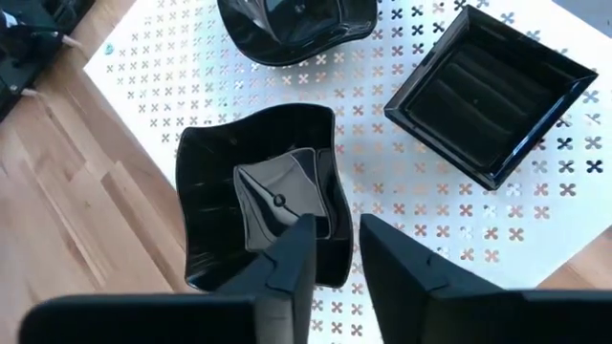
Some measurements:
Input: Where the wavy plate seen at (258,191) is the reference, is the square plate seen at (492,96) right or left of it in the photo?
Output: Right.
Input: The rounded plate seen at (291,23) is the target. Which way does the square plate seen at (492,96) have to move in the image to reach it, right or left?
Output: Left.
Input: Will moving the gripper forward by 33 mm undershoot the square plate seen at (492,96) at the fingertips? (Y/N)
Output: Y.
Input: For reaching the wavy plate seen at (258,191), does the square plate seen at (492,96) go up or down in the picture?
Output: Down.
